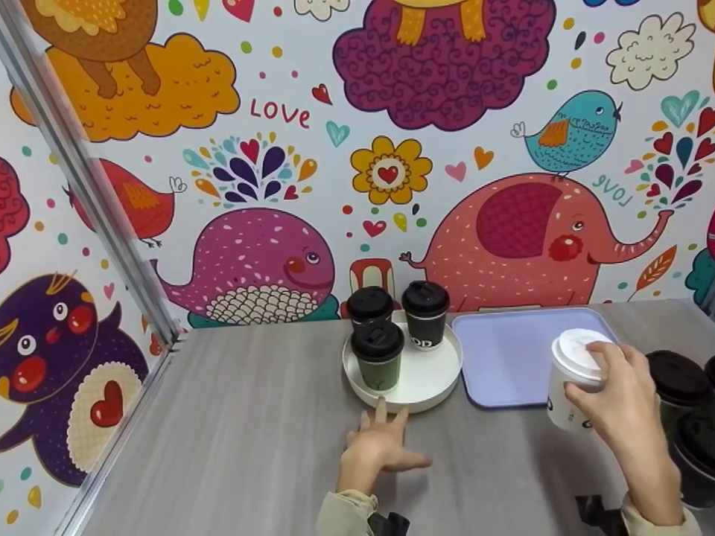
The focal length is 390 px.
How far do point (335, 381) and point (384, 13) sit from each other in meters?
0.614

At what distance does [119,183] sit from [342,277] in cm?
44.7

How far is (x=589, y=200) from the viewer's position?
27.24 inches

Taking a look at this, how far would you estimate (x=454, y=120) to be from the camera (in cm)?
62.5

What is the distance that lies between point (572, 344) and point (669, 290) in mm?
496

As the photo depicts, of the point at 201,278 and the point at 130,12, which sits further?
the point at 201,278

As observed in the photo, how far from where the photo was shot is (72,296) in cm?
68.9

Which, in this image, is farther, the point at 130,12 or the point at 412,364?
the point at 412,364

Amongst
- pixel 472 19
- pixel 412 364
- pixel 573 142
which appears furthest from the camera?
pixel 412 364

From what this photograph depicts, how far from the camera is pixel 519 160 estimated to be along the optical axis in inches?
25.82

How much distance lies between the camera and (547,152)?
0.647 metres

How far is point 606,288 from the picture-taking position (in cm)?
80.6

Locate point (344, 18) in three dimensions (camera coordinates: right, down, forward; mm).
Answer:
(-18, -357, 551)

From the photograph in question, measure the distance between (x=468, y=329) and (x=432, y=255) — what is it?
0.169m

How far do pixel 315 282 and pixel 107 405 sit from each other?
1.468 feet

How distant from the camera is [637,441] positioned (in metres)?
0.365

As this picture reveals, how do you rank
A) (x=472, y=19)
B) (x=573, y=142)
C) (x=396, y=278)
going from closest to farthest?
(x=472, y=19)
(x=573, y=142)
(x=396, y=278)

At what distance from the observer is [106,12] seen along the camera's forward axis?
565 mm

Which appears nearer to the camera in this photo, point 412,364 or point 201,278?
point 412,364

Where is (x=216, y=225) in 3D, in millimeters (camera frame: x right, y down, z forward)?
(-273, -82, 766)

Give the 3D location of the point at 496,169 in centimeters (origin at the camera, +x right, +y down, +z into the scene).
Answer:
(24.5, -17.3, 66.9)

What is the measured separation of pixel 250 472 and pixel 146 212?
0.501 metres

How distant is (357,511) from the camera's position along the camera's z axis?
16.67 inches
